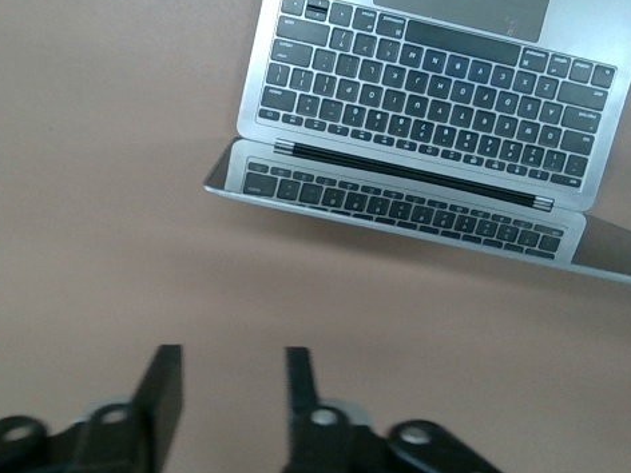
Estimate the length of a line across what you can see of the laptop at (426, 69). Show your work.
Real size ≈ 30.2 cm
Edge pixels: (257, 25), (618, 120)
Size in the image = sqrt((618 - 257)^2 + (120 - 25)^2) = 373 px
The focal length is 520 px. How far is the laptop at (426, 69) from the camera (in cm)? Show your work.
Depth = focal length * real size / size in the image = 520 * 30.2 / 373 = 42.1 cm
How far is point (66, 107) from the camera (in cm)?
41.7
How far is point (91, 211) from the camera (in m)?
0.428
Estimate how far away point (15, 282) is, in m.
0.436
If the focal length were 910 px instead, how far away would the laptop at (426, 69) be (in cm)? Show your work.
Depth = focal length * real size / size in the image = 910 * 30.2 / 373 = 73.7 cm
